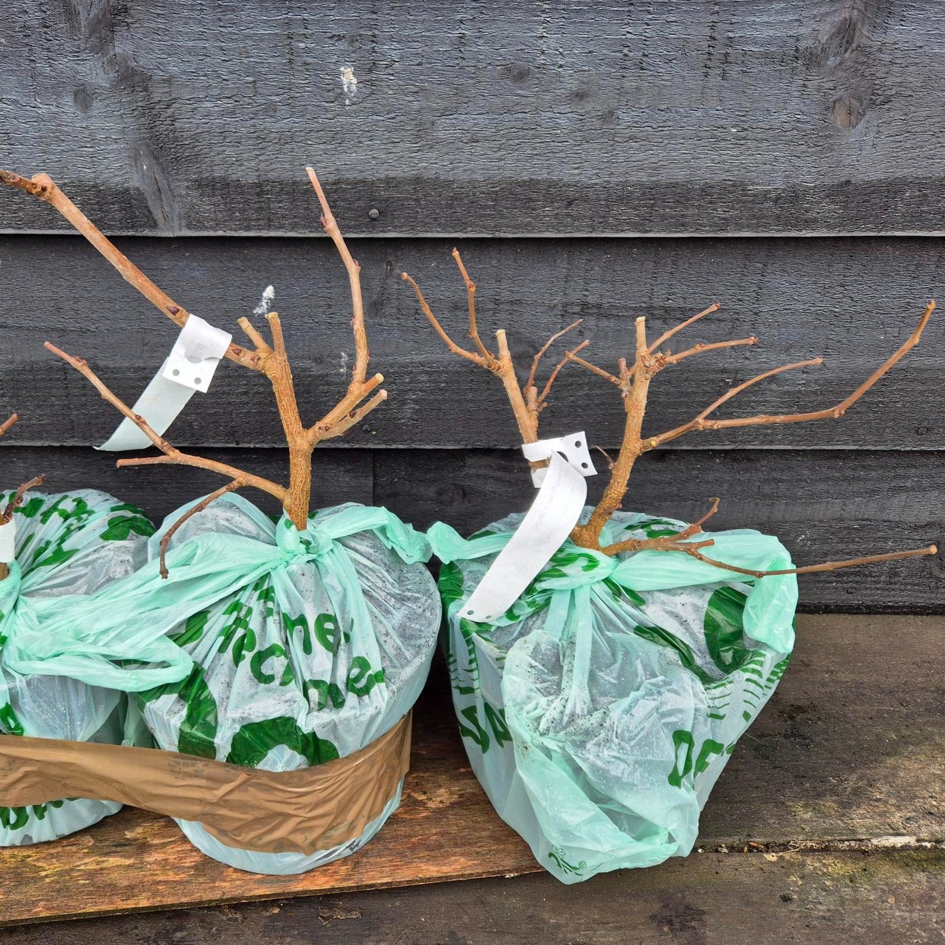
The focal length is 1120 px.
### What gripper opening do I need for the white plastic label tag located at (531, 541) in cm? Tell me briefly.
The white plastic label tag located at (531, 541) is roughly 2.5 cm across.

